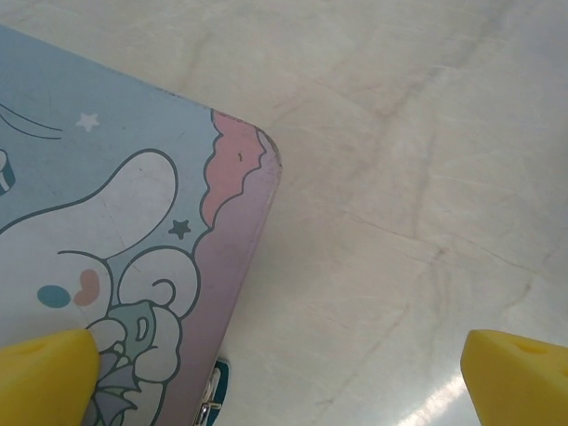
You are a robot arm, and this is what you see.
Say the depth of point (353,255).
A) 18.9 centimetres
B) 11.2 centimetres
A) 18.9 centimetres
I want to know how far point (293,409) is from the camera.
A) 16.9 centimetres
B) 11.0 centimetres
A) 16.9 centimetres
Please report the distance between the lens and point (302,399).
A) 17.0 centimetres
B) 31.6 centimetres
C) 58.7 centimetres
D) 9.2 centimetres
A) 17.0 centimetres
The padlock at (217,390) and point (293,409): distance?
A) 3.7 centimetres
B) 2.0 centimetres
A) 3.7 centimetres
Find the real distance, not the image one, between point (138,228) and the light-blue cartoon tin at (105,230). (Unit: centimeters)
0.9 centimetres
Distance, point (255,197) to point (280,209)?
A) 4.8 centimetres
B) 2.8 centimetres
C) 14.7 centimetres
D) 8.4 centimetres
D) 8.4 centimetres
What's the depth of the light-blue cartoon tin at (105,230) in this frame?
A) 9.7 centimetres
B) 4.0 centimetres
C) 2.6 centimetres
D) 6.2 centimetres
A) 9.7 centimetres
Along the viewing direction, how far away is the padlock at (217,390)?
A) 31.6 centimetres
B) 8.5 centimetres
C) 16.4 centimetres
C) 16.4 centimetres
